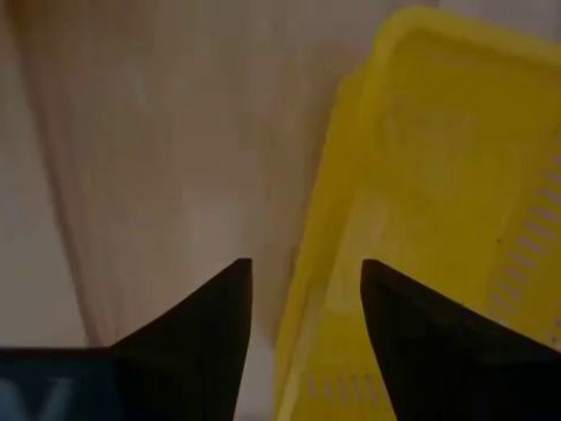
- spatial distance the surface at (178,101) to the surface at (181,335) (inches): 3.6
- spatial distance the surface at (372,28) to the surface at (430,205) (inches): 2.8
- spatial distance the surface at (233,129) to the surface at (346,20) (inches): 2.1
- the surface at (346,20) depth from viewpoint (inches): 5.2
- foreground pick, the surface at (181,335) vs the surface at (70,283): surface at (181,335)
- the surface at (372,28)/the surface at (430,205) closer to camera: surface at (372,28)
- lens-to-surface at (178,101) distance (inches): 5.2
